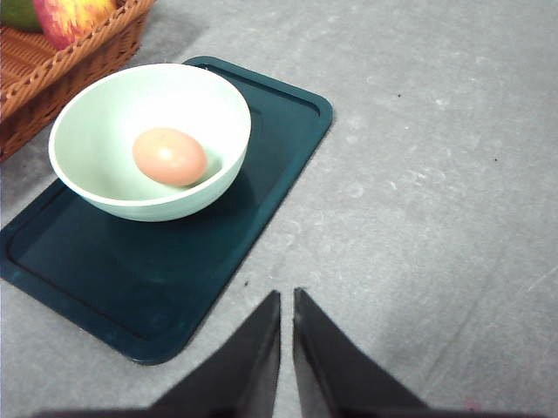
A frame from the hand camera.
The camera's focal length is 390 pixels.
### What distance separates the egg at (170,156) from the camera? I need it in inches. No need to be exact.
Close to 11 in.

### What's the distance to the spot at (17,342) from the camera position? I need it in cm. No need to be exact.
The camera is 25 cm from the spot at (17,342).

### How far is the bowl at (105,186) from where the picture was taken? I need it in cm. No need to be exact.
Somewhere near 28 cm.

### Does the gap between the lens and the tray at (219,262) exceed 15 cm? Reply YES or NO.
YES

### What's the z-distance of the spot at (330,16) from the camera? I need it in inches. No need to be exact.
Its depth is about 18 in.

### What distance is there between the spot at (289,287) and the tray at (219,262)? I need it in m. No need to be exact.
Straight line: 0.05 m.

